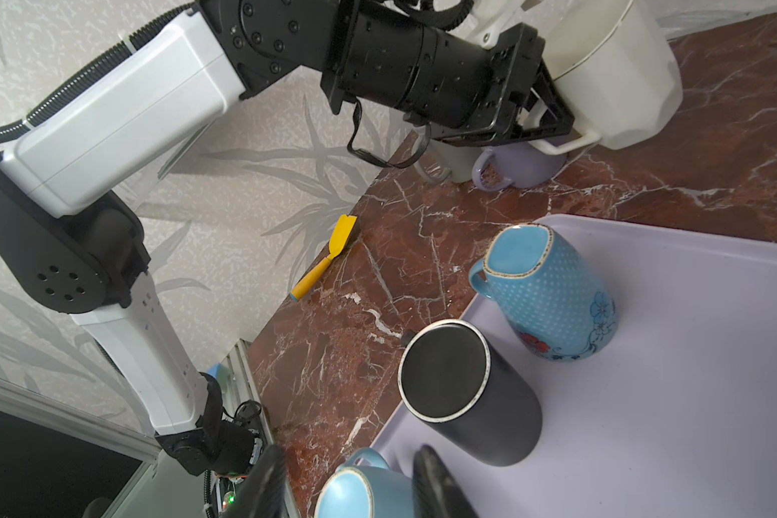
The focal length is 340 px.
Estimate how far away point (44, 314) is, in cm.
64.0
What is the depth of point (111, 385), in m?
0.720
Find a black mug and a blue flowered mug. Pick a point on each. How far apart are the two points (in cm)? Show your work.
Black mug: at (464, 392), depth ≈ 23.9 cm
Blue flowered mug: at (551, 296), depth ≈ 25.1 cm
Gap in the image plane ≈ 9.3 cm
Depth gap = 25.1 - 23.9 = 1.2 cm
Distance = sqrt(gap in the image plane^2 + depth gap^2) = sqrt(9.3^2 + 1.2^2) = 9.4 cm
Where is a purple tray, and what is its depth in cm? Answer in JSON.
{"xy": [681, 462], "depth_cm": 21.6}
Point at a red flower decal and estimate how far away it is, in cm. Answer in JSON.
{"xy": [531, 342], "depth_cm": 29.5}
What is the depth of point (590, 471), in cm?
24.4
